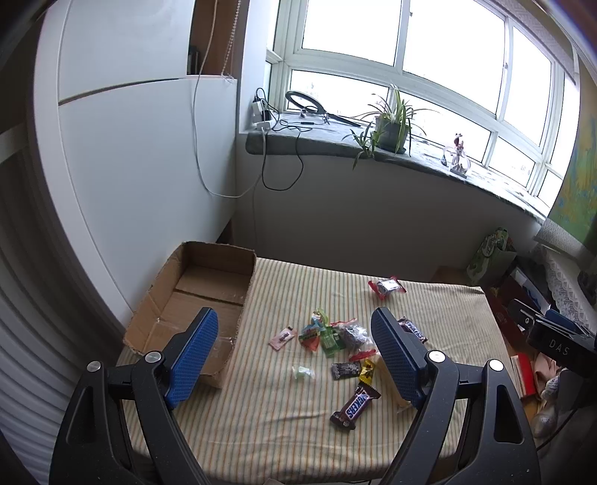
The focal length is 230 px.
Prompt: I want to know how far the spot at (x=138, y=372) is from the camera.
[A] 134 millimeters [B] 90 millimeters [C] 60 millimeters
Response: C

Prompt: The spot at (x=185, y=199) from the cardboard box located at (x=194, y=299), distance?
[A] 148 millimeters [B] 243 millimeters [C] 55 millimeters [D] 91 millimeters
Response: B

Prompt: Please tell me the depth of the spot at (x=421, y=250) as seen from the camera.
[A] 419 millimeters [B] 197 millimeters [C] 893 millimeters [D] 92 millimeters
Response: C

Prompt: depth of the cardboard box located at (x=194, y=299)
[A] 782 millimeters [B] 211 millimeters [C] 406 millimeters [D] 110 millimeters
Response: C

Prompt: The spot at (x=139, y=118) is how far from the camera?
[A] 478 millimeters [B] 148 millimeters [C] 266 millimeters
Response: C

